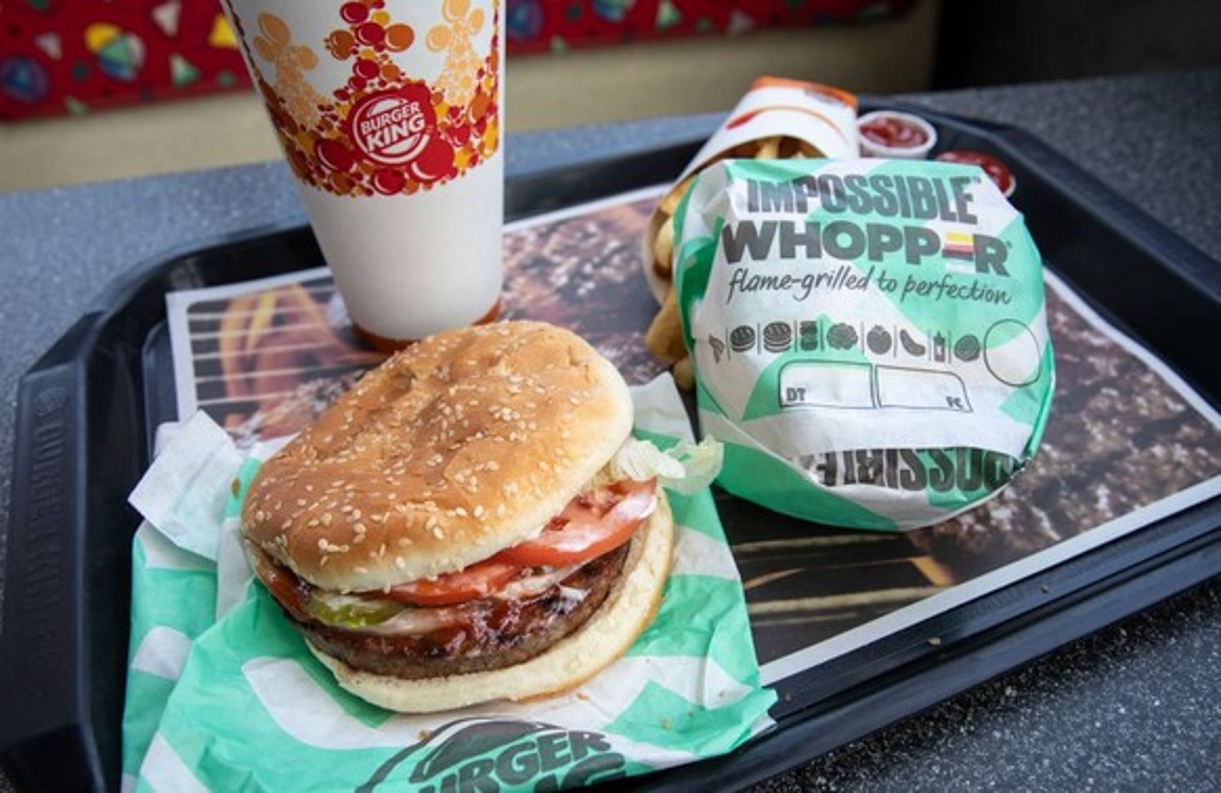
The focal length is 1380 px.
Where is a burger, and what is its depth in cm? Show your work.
Location: (464, 523)
Edges: (271, 594), (653, 452)
Size in pixels = sqrt((653 - 271)^2 + (594 - 452)^2) = 408 px
Actual size: about 11.5 cm
Depth = focal length * actual size / size in pixels = 1380 * 11.5 / 408 = 38.9 cm
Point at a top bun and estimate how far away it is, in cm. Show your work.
Location: (439, 456)
Edges: (259, 544), (615, 372)
Size in pixels = sqrt((615 - 259)^2 + (544 - 372)^2) = 395 px
Actual size: about 11.3 cm
Depth = focal length * actual size / size in pixels = 1380 * 11.3 / 395 = 39.5 cm
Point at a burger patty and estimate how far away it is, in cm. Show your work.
Location: (483, 628)
Edges: (319, 649), (613, 586)
Size in pixels = sqrt((613 - 319)^2 + (649 - 586)^2) = 301 px
Actual size: about 8.4 cm
Depth = focal length * actual size / size in pixels = 1380 * 8.4 / 301 = 38.5 cm
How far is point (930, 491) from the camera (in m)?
0.40
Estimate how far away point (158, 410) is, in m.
0.48
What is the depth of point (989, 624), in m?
0.40
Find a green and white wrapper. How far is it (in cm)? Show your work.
Location: (865, 336)
Edges: (710, 168), (1003, 483)
Size in pixels = sqrt((1003 - 710)^2 + (483 - 168)^2) = 430 px
Actual size: about 13.0 cm
Depth = focal length * actual size / size in pixels = 1380 * 13.0 / 430 = 41.7 cm
